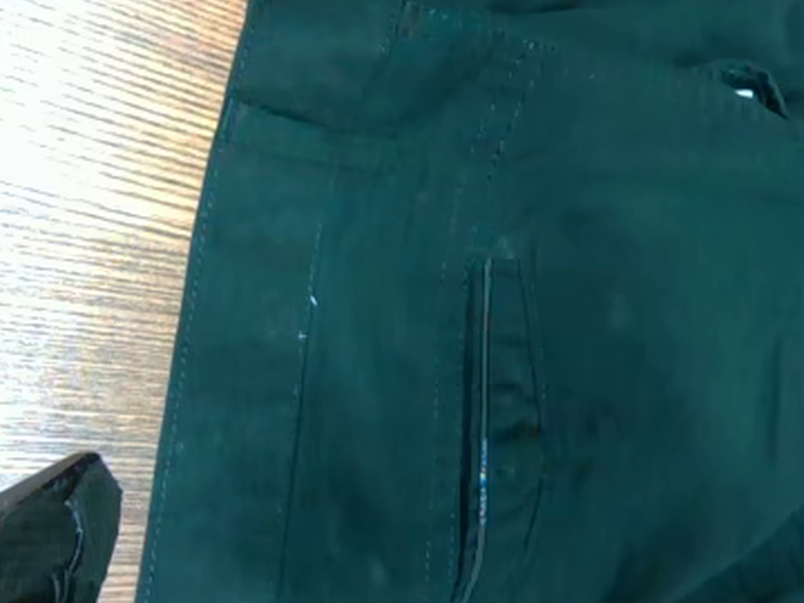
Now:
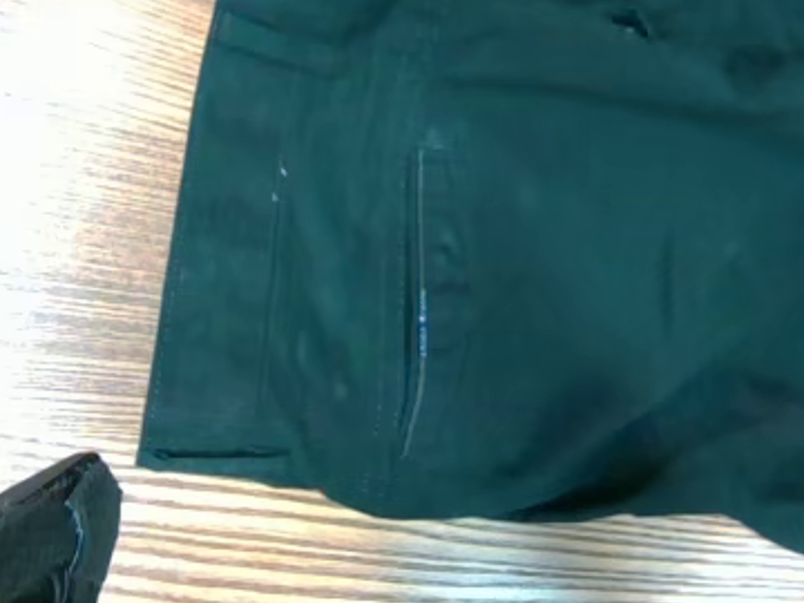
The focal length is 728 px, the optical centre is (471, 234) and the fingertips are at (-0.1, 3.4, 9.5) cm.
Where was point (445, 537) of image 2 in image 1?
out of view
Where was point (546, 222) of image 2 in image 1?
[636, 343]
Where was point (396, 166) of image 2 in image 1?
[456, 283]
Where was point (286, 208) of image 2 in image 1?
[317, 346]
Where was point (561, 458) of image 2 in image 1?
out of view
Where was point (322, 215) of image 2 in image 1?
[362, 351]
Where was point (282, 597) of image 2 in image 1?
out of view
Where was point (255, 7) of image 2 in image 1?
[281, 94]
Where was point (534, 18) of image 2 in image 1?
[639, 90]
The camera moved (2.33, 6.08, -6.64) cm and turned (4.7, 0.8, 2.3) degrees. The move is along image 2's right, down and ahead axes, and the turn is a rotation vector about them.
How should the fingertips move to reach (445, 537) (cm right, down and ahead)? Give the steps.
In image 1: out of view, so can't triangulate
Estimated depth: about 33.0 cm
Right of the camera = (x - centre x) * depth / focal length = (445 - 471) * 33.0 / 728 = -1.2 cm
Down from the camera = (y - centre y) * depth / focal length = (537 - 234) * 33.0 / 728 = 13.7 cm
From the fingertips = (right, down, depth) - fingertips = (-1.2, 13.7, 33.0) - (-0.1, 3.4, 9.5) = (-1.1, 10.3, 23.5) cm
Between the fingers? no
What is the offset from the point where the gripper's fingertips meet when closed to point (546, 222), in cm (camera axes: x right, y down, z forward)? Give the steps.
In image 1: (636, 343)
Lens distortion: small
Corrected for the turn = (636, 343) rotated by (-4.7, -0.8, -2.3) degrees = (633, 398)
Disparity in y = 398 - 222 = 176 px
Pixels from centre = 398 - 234 = 164 px
Depth = (focal length * move down - pixels from centre * move ahead) / disparity = (728 * 6.08 - 164 * (-6.64)) / 176 = (4426.24 - (-1088.96)) / 176 = 5515.2 / 176 = 31.3 cm
Right of the camera = (x - centre x) * depth / focal length = (546 - 471) * 31.3 / 728 = 3.2 cm
Down from the camera = (y - centre y) * depth / focal length = (222 - 234) * 31.3 / 728 = -0.5 cm
From the fingertips = (right, down, depth) - fingertips = (3.2, -0.5, 31.3) - (-0.1, 3.4, 9.5) = (3.3, -3.9, 21.8) cm
Between the fingers? no
